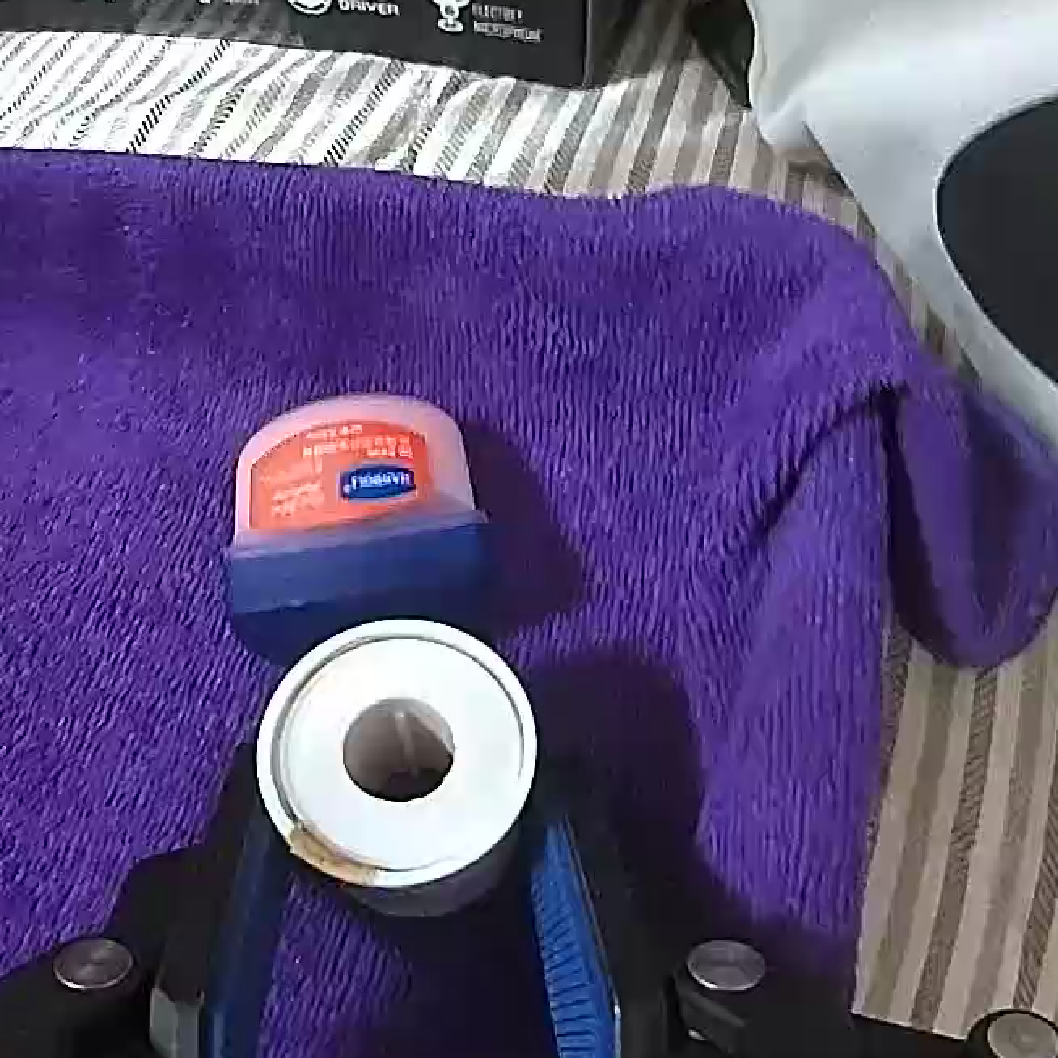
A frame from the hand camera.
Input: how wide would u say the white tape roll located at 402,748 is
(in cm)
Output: About 2.9 centimetres
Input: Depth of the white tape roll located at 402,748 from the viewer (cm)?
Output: About 11.4 centimetres
